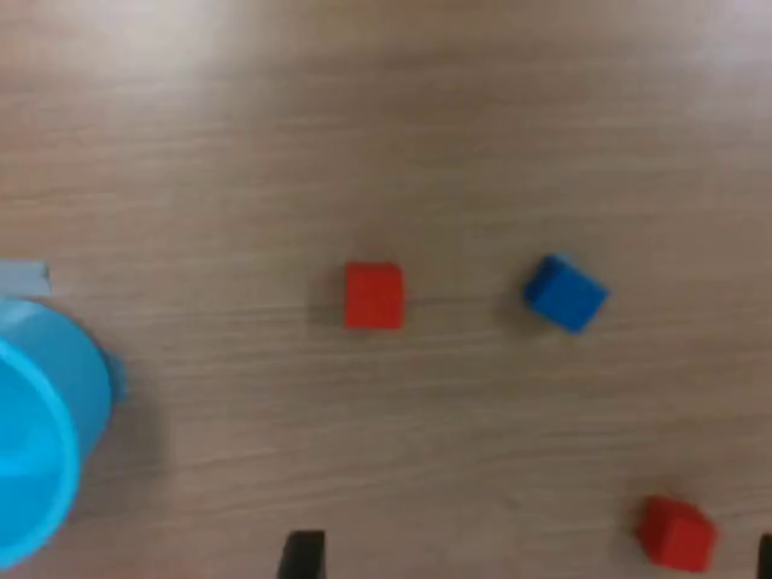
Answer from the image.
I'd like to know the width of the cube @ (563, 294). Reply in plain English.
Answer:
Close to 3.2 centimeters.
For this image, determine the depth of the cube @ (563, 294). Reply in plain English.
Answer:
It's roughly 32.9 centimeters from the lens.
